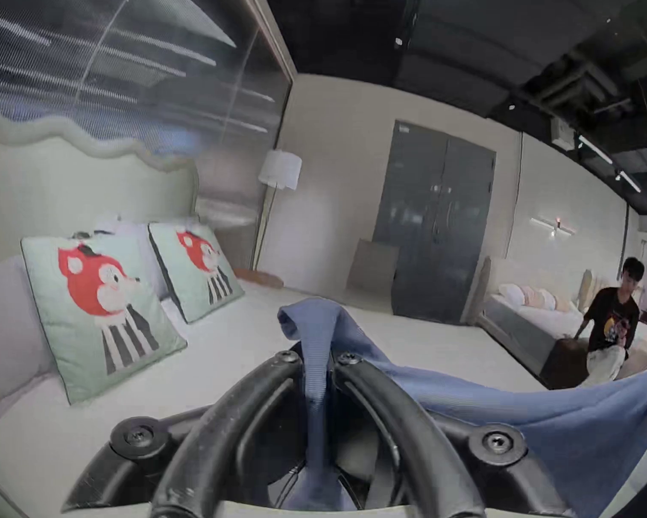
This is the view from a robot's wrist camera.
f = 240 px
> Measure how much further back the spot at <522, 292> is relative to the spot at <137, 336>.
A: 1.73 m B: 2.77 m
A
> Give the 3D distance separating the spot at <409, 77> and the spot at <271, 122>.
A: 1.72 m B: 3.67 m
A
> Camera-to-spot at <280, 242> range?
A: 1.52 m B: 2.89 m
B
